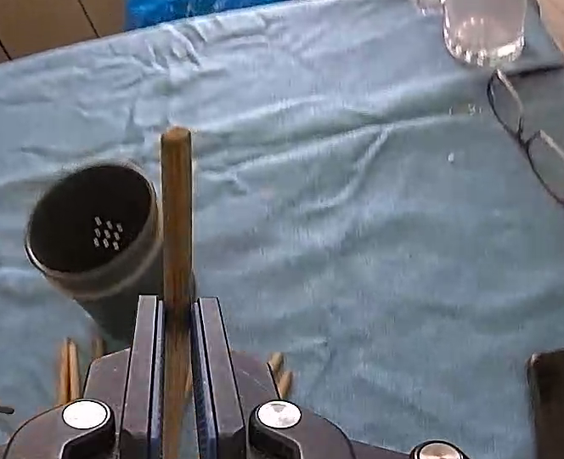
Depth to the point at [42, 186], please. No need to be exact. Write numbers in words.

forty-four centimetres

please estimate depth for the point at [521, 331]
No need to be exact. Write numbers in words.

thirty centimetres

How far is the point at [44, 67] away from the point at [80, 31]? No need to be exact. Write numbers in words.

one hundred eleven centimetres

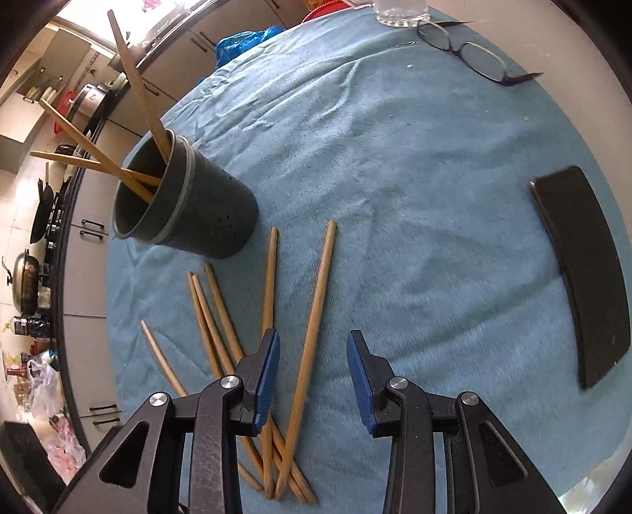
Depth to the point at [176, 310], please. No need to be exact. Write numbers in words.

twenty-three centimetres

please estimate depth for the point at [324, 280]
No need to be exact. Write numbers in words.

seventeen centimetres

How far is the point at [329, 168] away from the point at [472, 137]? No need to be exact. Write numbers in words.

twelve centimetres

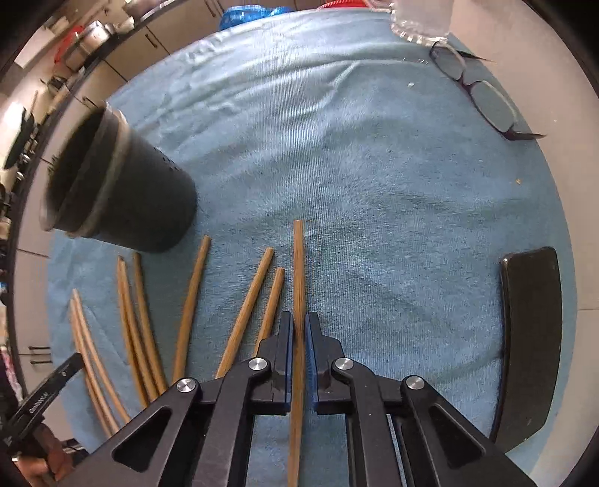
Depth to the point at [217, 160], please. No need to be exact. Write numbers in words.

seventeen centimetres

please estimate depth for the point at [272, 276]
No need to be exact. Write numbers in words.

fourteen centimetres

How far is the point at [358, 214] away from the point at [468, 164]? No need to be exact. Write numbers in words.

ten centimetres

